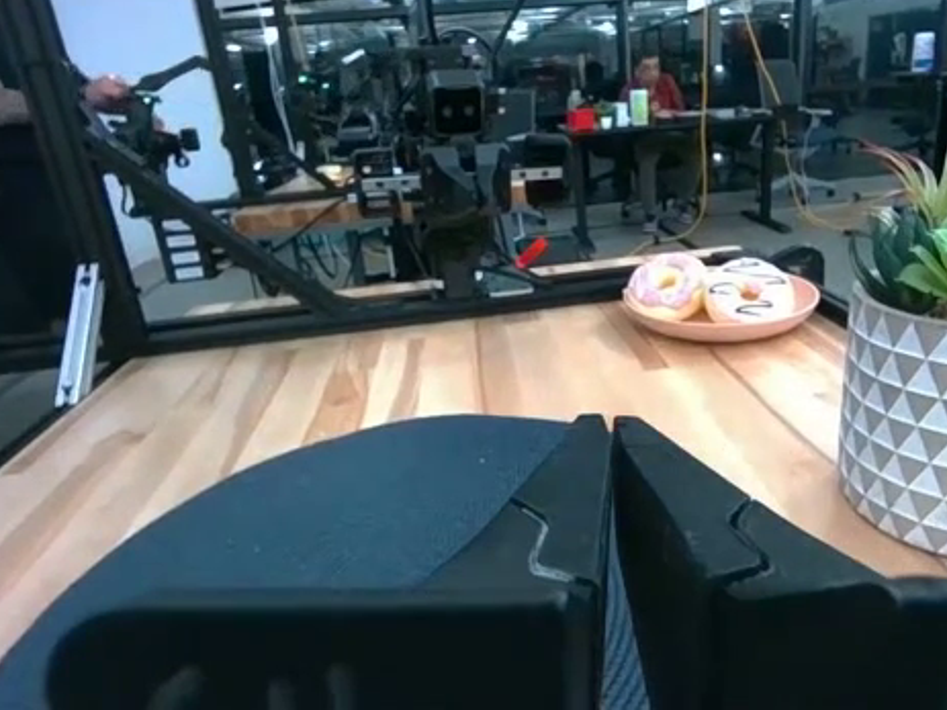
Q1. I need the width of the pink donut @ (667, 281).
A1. 0.076 meters

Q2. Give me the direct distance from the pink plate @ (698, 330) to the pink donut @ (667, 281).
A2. 0.083 meters

